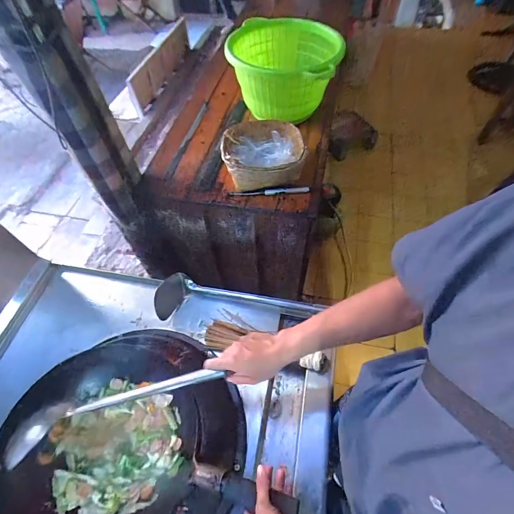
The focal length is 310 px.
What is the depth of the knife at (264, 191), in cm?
86.4
